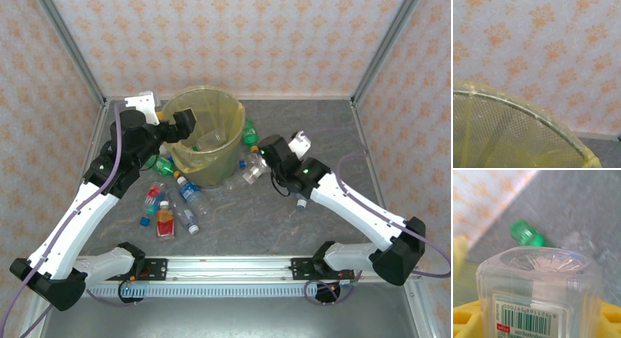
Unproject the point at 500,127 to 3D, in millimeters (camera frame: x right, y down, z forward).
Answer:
(-43, 51, 332)

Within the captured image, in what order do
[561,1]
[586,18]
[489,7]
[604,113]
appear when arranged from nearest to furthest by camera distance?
[489,7], [561,1], [586,18], [604,113]

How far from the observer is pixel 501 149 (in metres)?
0.349

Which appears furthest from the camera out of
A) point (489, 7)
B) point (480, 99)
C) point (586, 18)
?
point (586, 18)

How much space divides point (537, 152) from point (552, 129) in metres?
0.036

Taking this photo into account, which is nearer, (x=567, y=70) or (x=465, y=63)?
(x=465, y=63)

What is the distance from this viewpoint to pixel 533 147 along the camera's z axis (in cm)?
33.4

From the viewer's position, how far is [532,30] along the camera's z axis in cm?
60.8

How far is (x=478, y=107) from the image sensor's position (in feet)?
1.011

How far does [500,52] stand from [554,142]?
337mm

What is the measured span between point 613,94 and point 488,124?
577mm

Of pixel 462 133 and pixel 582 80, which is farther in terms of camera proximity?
pixel 582 80

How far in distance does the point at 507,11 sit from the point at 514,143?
0.307 meters

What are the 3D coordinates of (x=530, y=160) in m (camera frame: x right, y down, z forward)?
(-0.008, 0.093, 0.341)

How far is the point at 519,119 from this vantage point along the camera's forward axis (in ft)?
1.069

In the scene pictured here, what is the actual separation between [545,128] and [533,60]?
1.158 ft

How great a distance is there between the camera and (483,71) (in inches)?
24.89

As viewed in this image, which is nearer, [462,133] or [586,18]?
[462,133]

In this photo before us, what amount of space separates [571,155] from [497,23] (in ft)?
1.127

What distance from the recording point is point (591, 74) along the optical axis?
0.753 metres

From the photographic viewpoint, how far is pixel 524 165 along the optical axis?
1.137ft

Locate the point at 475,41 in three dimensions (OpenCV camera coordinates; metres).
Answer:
(-0.123, -0.085, 0.579)

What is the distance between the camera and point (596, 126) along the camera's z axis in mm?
908
